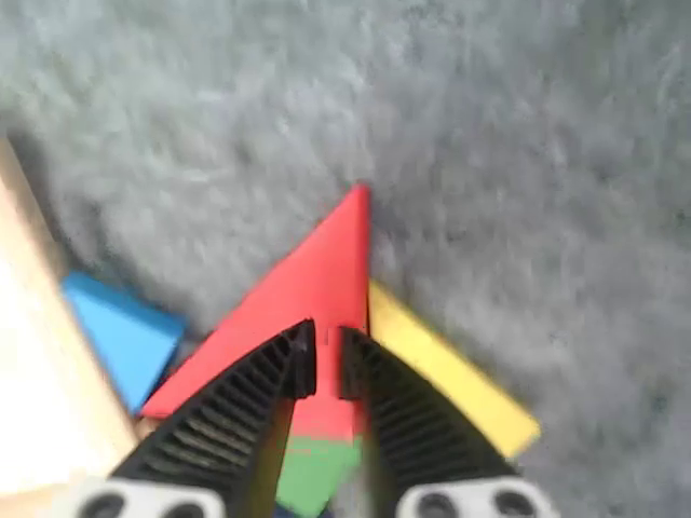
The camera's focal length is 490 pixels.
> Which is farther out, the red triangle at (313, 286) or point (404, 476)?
The red triangle at (313, 286)
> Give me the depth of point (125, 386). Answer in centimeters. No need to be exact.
15 centimeters
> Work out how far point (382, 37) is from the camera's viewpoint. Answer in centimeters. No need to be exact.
12 centimeters
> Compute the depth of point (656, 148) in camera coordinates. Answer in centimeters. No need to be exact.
13 centimeters
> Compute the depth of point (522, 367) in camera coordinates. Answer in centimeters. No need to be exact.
15 centimeters
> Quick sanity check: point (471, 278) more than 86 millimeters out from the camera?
Yes
